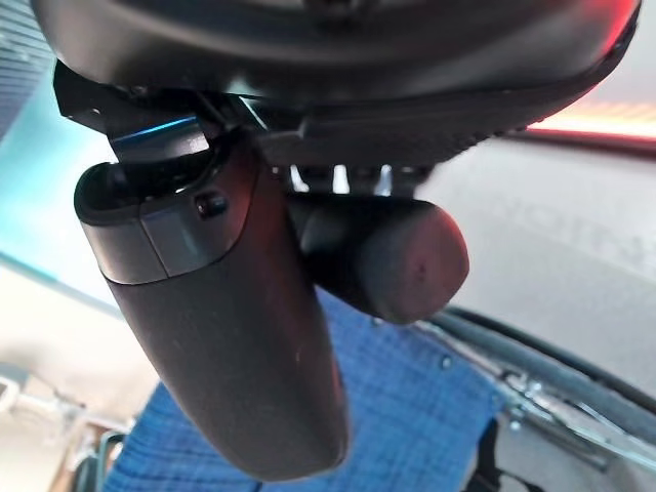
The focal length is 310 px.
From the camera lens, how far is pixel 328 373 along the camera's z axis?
0.076 m

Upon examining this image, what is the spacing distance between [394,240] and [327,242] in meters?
0.018

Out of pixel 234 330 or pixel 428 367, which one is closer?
pixel 234 330

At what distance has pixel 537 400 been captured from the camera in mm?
304

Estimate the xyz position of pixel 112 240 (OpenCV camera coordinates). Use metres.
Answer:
(-0.035, -0.003, 0.050)

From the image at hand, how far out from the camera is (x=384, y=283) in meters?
0.067

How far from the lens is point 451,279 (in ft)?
0.237

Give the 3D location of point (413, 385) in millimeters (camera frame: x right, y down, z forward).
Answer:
(78, 115, 272)

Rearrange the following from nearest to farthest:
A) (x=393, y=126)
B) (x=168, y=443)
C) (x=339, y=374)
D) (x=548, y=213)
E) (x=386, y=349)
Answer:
(x=393, y=126)
(x=339, y=374)
(x=168, y=443)
(x=386, y=349)
(x=548, y=213)

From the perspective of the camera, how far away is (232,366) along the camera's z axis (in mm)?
63

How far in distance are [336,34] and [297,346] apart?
0.186ft

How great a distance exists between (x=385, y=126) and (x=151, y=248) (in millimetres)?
48

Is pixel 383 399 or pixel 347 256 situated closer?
pixel 347 256

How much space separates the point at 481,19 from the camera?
0.042 metres

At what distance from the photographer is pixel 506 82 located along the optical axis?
5.2cm

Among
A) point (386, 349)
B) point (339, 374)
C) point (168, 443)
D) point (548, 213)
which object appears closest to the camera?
point (339, 374)

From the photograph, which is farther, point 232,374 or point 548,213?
point 548,213

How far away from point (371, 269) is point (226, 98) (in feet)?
0.144

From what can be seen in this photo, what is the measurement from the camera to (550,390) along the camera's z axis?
294 millimetres

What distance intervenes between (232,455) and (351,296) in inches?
1.87

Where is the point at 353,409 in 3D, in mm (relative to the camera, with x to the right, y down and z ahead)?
(22, 121, 243)

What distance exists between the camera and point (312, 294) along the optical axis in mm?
71

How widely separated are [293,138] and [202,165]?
20 mm
